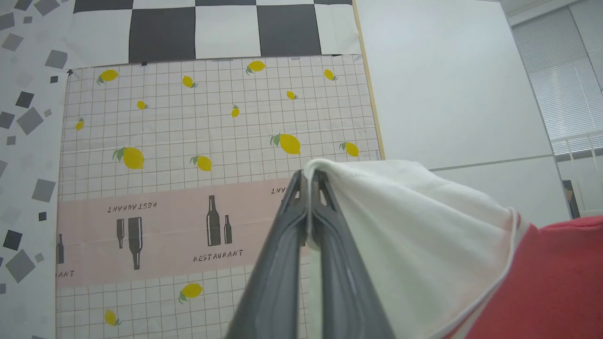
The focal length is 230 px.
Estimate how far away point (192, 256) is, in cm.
82.2
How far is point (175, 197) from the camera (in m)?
0.862
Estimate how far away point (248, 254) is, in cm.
84.4
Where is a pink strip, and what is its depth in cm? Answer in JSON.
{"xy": [165, 235], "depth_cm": 82.8}
